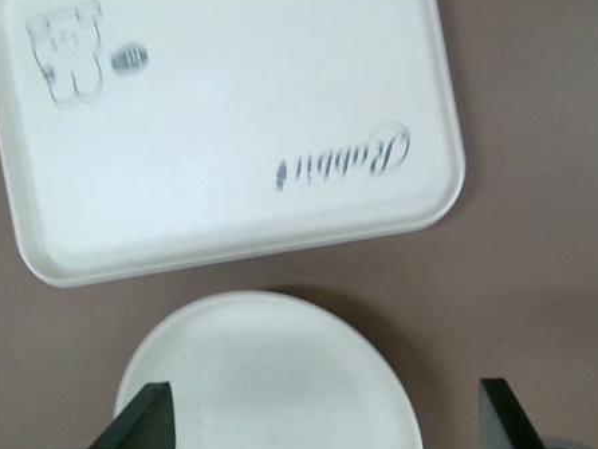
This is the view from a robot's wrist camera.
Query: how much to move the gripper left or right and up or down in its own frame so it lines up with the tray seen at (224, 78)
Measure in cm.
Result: It's 7.4 cm left and 11.7 cm up in the gripper's frame.
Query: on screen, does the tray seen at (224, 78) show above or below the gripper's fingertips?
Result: In the image, the tray seen at (224, 78) is above the gripper's fingertips.
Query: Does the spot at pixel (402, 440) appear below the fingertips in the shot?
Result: Yes.
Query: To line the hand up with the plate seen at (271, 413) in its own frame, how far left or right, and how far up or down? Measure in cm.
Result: You'd move 4.5 cm left and 9.5 cm down.
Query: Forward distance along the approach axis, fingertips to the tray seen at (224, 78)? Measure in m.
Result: 0.179 m along the approach axis.
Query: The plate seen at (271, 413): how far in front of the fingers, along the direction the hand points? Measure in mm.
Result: Roughly 157 mm ahead of the tips.
